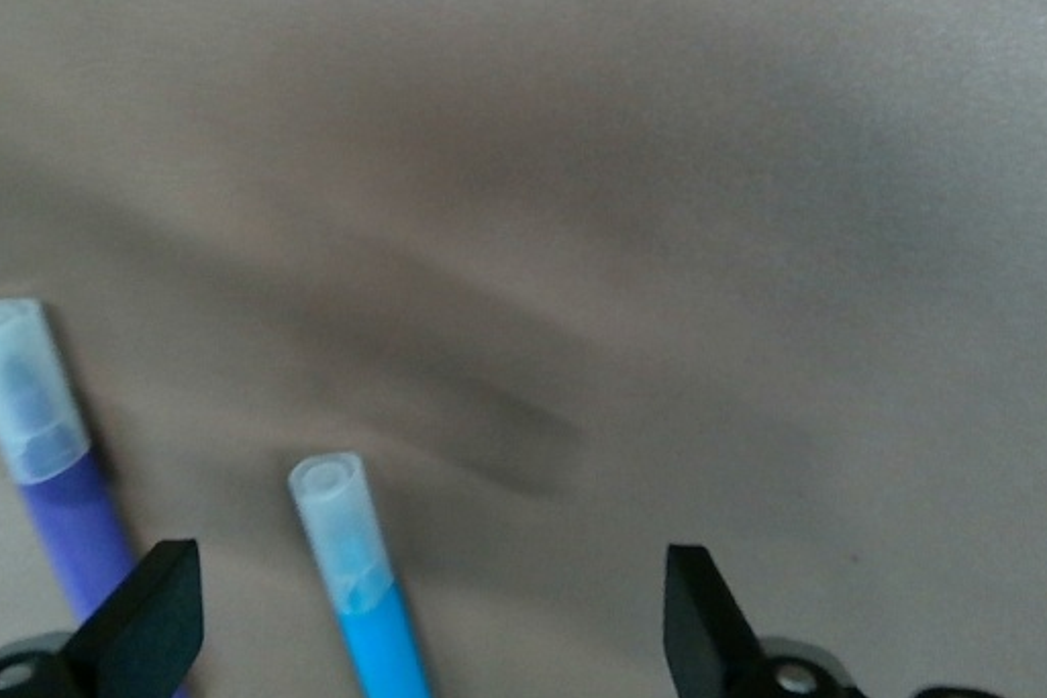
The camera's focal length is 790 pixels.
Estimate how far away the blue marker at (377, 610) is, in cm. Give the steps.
True size ≈ 1.6 cm
Edge pixels: (339, 622), (405, 602)
Size in pixels = √((405 − 339)² + (622 − 602)²) = 69 px
Distance = focal length × true size / size in pixels = 790 × 1.6 / 69 = 18.3 cm
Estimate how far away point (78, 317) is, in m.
0.159
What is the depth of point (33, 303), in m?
0.157
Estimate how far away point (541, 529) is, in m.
0.183
